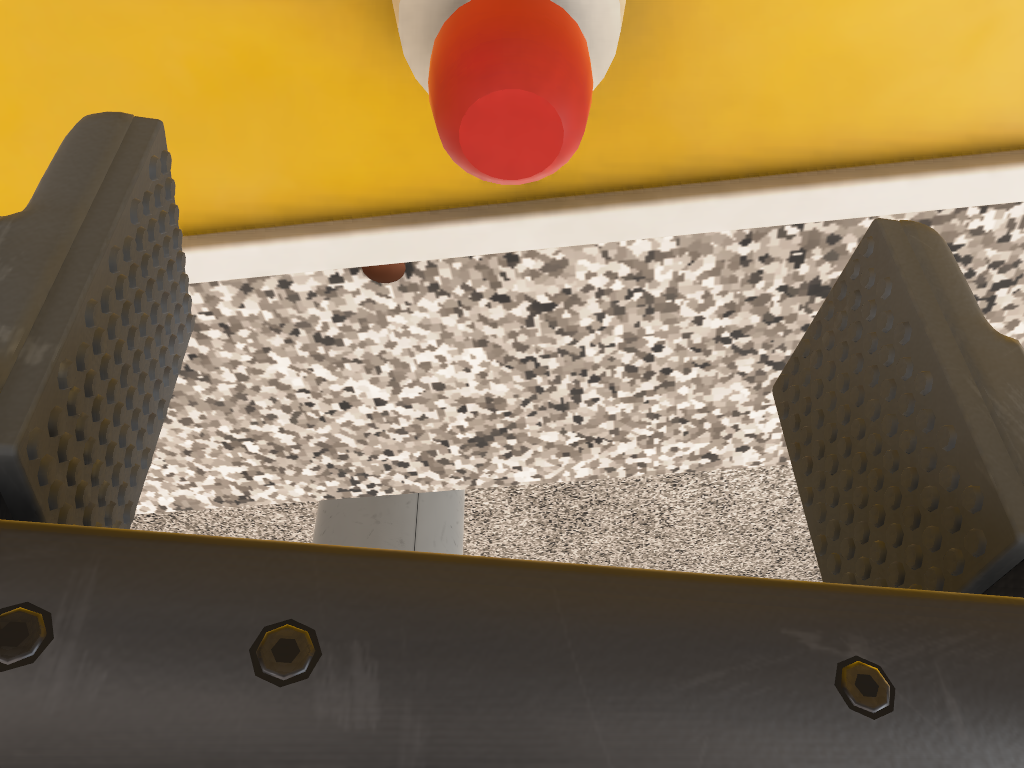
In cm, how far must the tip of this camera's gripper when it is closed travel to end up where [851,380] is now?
5.0

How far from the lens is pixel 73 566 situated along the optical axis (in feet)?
0.21

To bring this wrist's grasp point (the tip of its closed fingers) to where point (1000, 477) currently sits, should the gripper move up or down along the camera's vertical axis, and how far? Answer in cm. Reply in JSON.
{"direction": "down", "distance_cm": 2.6}

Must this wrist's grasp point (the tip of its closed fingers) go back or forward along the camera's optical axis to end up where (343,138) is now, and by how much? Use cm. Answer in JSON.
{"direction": "forward", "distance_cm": 9.5}

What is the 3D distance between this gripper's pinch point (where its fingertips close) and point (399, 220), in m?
0.12

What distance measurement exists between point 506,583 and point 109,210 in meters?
0.06

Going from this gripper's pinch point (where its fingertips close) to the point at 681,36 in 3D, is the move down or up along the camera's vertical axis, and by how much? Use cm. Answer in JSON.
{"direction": "up", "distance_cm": 6.5}

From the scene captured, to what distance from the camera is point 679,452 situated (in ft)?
1.34

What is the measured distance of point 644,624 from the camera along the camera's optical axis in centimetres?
6.7

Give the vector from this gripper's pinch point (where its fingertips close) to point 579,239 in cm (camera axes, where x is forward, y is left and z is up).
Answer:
(11.1, -1.8, 2.3)

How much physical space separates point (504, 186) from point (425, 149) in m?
0.02

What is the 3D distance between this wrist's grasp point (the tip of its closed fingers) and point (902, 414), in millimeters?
56

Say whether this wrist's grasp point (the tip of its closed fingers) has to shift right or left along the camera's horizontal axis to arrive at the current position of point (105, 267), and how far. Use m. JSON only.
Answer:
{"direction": "left", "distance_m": 0.044}

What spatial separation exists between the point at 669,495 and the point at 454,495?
2.694 ft

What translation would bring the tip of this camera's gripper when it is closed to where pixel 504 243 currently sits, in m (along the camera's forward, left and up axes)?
(0.112, 0.002, 0.022)

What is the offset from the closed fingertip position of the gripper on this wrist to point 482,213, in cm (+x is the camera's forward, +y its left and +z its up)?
(10.7, 0.8, 3.0)

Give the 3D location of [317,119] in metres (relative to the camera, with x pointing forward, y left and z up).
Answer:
(0.221, 0.049, 0.067)

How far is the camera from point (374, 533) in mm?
916

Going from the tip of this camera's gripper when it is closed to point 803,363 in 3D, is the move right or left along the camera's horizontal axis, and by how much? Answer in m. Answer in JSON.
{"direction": "right", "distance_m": 0.046}

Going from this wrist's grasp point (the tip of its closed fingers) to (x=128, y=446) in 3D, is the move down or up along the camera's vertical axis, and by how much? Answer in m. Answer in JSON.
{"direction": "down", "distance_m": 0.024}
